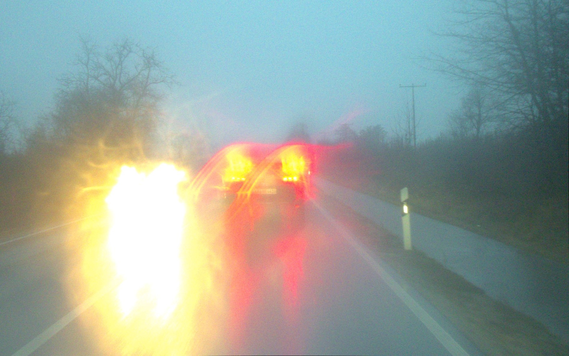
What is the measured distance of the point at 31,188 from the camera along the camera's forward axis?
37.9 metres

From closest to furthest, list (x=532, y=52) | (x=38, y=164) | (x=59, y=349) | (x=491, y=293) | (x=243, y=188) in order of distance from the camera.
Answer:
1. (x=59, y=349)
2. (x=491, y=293)
3. (x=243, y=188)
4. (x=532, y=52)
5. (x=38, y=164)

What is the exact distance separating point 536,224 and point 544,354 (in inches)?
571

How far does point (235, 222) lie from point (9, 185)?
16.1 metres

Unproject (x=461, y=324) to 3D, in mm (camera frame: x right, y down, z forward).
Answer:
(1695, 1414, 9636)

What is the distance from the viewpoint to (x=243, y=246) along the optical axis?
2097cm

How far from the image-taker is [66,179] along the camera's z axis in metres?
43.4

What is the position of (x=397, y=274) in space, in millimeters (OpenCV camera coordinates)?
(1523, 1319, 13473)

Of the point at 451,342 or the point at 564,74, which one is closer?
the point at 451,342

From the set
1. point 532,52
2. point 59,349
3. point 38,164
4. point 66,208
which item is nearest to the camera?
point 59,349

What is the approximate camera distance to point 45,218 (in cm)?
3883

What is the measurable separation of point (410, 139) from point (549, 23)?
20684 millimetres

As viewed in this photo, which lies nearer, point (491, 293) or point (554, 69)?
point (491, 293)

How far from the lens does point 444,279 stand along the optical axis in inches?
528

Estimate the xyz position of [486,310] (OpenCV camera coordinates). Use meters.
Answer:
(2.25, 1.49, 11.21)

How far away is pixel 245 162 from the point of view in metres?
20.9

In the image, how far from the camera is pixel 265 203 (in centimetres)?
2085

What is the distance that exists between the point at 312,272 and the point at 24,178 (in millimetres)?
19433

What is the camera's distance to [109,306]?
35.7 feet

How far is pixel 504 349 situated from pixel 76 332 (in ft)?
12.7

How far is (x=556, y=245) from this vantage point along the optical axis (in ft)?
66.6

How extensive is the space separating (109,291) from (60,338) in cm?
296

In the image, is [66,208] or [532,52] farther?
[66,208]
